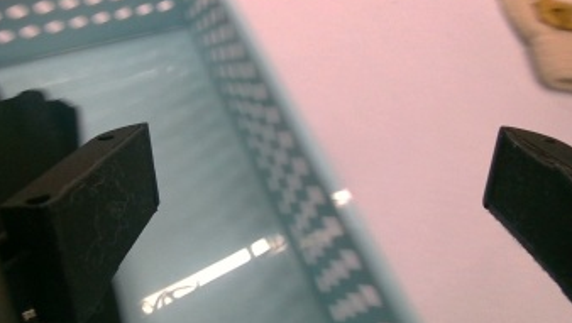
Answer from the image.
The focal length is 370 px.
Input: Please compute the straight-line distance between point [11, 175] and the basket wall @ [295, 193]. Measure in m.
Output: about 0.143 m
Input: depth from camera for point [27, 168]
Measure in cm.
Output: about 19.1 cm
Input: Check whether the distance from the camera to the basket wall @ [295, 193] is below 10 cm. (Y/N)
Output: N
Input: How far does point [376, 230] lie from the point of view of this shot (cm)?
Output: about 22.8 cm
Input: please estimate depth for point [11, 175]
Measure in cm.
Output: about 18.7 cm
